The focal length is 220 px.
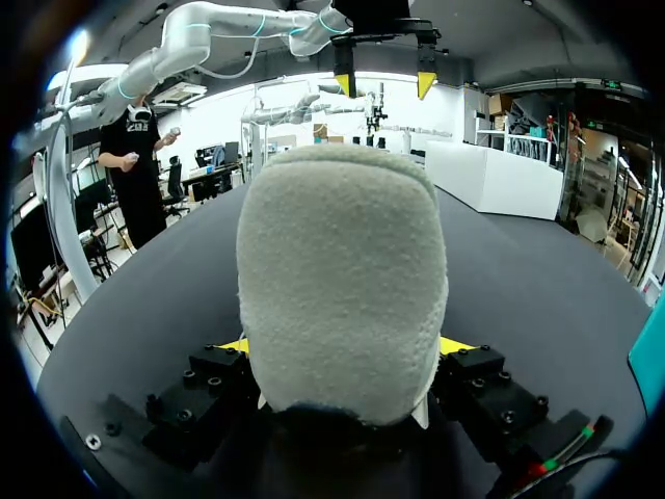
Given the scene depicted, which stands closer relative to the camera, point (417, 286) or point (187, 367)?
point (417, 286)

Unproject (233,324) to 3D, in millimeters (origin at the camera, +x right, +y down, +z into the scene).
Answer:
(-92, 55, 151)

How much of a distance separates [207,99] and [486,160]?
19.660 feet

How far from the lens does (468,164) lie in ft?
1.354

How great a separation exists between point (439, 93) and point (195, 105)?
19.324 feet

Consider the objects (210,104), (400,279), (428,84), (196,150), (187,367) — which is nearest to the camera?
(400,279)

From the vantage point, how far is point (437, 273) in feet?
0.187

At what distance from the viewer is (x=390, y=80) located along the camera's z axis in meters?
3.499

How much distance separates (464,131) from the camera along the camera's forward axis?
12.330 ft

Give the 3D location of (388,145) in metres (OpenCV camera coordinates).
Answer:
(0.754, -2.089, 3.688)

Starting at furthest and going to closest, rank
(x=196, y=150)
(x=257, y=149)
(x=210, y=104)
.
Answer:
1. (x=210, y=104)
2. (x=196, y=150)
3. (x=257, y=149)

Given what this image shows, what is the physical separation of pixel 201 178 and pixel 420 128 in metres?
3.615

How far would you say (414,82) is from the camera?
3.501 meters

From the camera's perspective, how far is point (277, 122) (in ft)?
5.190

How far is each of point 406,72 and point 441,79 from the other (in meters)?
0.807

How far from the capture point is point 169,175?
251.4cm

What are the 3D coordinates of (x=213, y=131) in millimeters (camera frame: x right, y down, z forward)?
(-3154, -2920, 3786)

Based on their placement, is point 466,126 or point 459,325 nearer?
point 459,325

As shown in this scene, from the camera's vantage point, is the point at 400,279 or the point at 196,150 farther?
the point at 196,150

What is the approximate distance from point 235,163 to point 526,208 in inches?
97.37

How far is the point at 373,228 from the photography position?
0.170ft

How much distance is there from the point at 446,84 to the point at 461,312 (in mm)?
5469

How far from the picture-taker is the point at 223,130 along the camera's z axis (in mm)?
3807
